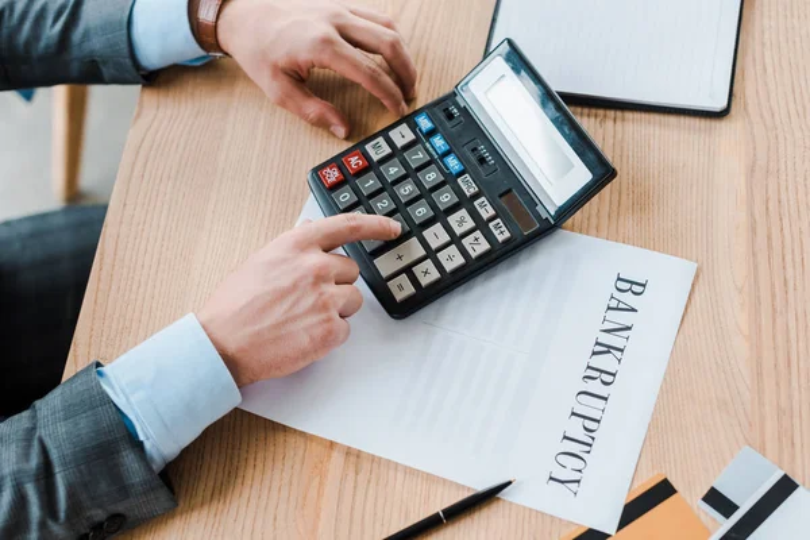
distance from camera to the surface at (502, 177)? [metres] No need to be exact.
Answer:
Close to 0.77 metres.
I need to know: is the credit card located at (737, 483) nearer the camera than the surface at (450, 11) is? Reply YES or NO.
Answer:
YES
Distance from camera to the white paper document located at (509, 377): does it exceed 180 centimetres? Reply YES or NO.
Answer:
NO
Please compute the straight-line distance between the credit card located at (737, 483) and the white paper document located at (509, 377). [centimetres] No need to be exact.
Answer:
It's about 15 centimetres.
